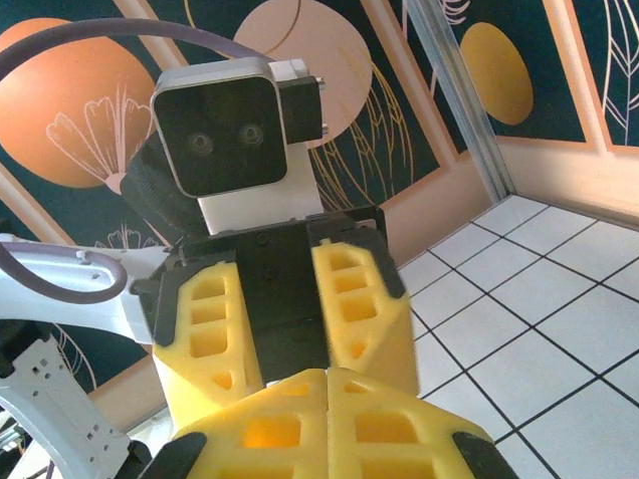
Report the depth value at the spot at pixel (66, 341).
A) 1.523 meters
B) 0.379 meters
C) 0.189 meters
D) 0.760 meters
D) 0.760 meters
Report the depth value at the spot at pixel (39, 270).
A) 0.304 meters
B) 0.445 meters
A) 0.304 meters
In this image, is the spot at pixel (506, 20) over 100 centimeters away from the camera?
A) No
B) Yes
A) No
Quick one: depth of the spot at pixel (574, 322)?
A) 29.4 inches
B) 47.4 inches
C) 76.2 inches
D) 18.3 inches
D) 18.3 inches
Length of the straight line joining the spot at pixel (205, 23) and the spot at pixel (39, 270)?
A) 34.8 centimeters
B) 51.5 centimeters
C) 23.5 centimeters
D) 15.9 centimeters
B) 51.5 centimeters
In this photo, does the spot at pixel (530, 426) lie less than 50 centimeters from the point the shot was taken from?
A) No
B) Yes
B) Yes
